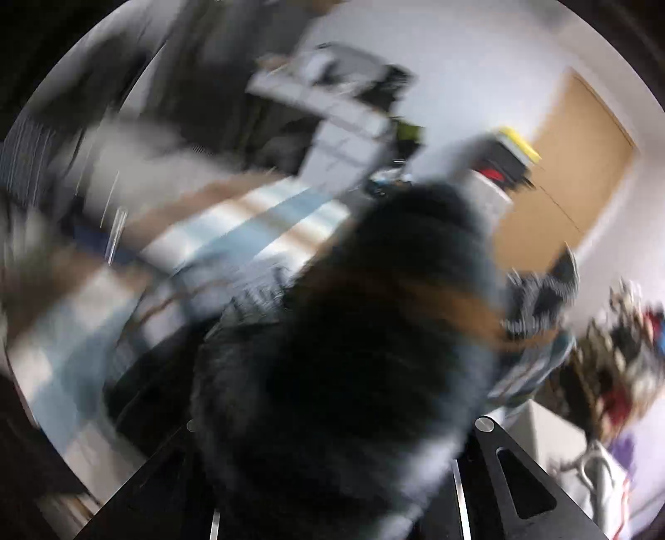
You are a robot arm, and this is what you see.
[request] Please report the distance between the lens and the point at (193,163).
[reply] roughly 136 cm
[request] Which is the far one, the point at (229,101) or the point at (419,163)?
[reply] the point at (419,163)
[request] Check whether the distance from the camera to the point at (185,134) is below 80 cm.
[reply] no
